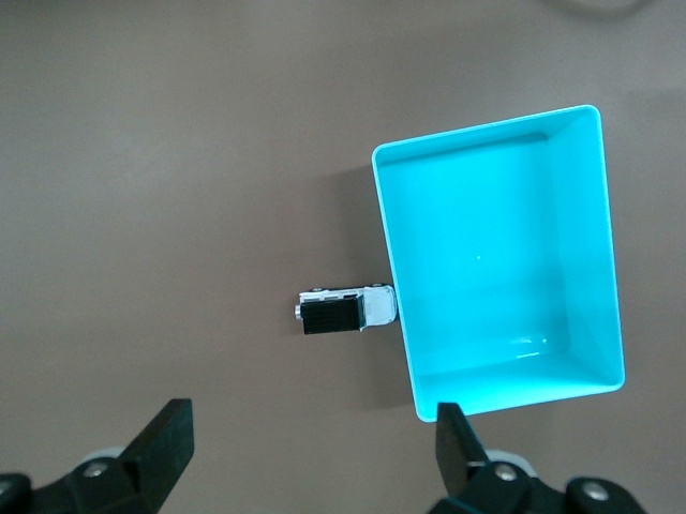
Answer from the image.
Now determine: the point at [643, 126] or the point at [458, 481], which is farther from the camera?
the point at [643, 126]

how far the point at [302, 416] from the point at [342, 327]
167 mm

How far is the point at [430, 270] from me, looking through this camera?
558 mm

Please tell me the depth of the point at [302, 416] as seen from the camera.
591 mm

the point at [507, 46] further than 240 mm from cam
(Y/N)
Y

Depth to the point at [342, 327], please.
519 mm

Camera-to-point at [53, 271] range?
565 mm

